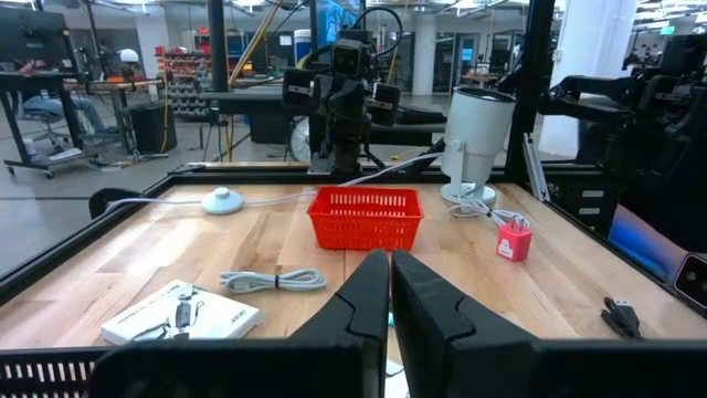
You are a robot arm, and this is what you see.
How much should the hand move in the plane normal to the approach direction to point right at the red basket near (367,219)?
right by 0.003 m / down by 0.135 m
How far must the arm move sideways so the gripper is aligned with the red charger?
right by 0.200 m
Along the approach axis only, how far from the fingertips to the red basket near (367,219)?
approx. 0.357 m
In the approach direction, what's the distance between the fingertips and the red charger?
approx. 0.339 m
